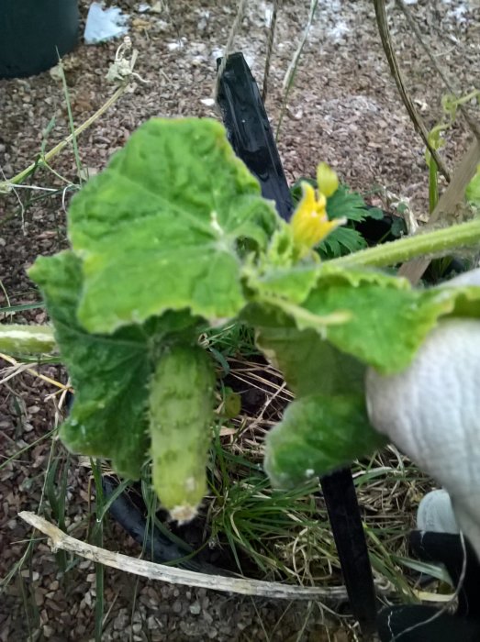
**width of the yellow cucumber flower at pixel <314, 213>?**
approx. 0.021 m

**The length of the green leaf in background at pixel <97, 372> is what?**
approx. 0.109 m

**What's the overall length of the yellow cucumber flower at pixel <314, 213>?**
approx. 0.041 m

